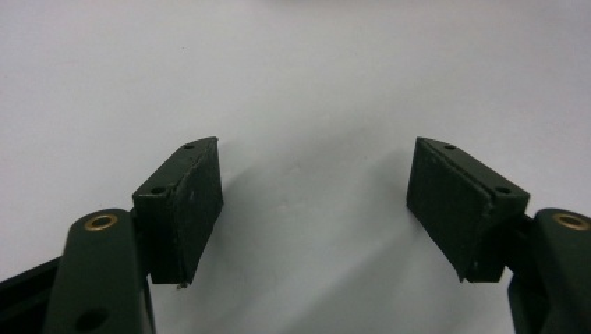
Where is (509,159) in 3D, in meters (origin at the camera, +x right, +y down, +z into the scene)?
(0.082, -0.003, 0.116)

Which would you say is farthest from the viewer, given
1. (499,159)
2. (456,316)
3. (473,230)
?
(499,159)

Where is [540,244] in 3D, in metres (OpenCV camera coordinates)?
(0.044, 0.014, 0.054)

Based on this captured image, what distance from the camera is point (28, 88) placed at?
0.128 meters

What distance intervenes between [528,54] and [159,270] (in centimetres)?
17.4

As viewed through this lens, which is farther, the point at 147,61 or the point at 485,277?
the point at 147,61

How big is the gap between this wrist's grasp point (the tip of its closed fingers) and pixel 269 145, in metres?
0.018

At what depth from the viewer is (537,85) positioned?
0.132m

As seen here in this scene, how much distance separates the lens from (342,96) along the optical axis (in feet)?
0.419

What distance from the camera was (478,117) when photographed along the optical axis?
0.407 feet

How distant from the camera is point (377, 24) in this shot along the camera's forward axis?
0.147m

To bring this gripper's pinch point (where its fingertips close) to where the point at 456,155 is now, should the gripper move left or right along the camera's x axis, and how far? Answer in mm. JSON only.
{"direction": "right", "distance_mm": 37}

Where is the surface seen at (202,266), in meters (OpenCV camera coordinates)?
(-0.030, 0.032, 0.098)

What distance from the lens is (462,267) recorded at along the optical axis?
0.068 meters

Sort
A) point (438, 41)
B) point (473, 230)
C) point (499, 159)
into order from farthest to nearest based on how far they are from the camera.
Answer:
point (438, 41), point (499, 159), point (473, 230)

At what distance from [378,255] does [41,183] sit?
123mm

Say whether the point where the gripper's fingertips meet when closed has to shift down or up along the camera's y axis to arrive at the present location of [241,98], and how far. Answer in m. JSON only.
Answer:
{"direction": "up", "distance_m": 0.024}

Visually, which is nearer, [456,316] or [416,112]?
[456,316]

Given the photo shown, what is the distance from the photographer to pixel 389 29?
5.71 inches

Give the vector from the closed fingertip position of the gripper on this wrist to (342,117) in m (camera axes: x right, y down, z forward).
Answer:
(0.014, -0.016, 0.015)

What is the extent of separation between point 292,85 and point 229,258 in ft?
0.245

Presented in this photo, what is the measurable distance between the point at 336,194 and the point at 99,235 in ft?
0.239

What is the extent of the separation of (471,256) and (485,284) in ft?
0.141

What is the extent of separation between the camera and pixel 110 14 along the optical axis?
148 mm

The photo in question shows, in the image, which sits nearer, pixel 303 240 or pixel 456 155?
pixel 456 155

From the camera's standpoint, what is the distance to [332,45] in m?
0.140

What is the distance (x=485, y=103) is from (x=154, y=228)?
0.133m
